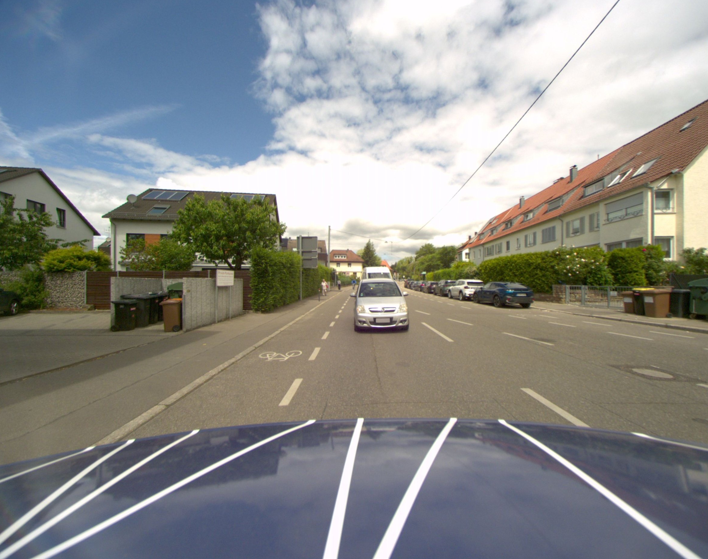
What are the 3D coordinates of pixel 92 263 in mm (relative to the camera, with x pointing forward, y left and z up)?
(14171, 13098, 787)

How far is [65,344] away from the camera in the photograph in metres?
7.37

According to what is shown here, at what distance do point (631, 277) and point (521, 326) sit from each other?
11400 millimetres

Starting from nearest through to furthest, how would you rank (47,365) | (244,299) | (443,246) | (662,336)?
(47,365), (662,336), (244,299), (443,246)

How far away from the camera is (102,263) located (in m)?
14.5

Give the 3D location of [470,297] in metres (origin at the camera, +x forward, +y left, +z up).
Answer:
(19.49, -8.36, -1.32)

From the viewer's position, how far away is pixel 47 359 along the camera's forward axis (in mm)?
5944

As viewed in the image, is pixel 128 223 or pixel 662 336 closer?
pixel 662 336

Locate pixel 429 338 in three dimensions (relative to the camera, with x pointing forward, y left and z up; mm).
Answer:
(7638, -2131, -1660)

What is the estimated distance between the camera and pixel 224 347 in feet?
23.3

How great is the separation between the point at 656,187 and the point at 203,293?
2524 centimetres

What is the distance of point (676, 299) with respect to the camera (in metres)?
9.93

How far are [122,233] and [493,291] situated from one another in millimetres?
28671

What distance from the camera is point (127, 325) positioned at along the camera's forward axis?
27.4 feet

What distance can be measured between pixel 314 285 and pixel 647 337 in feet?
65.6

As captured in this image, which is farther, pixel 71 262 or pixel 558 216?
pixel 558 216

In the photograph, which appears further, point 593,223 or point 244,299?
point 593,223

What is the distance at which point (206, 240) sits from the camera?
1284 cm

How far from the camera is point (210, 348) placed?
696 cm

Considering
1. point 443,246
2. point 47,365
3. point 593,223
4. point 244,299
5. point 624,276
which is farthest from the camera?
point 443,246

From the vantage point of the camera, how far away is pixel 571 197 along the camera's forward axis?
2699 cm

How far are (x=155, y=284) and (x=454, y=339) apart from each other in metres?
11.9

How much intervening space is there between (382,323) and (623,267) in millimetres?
16722
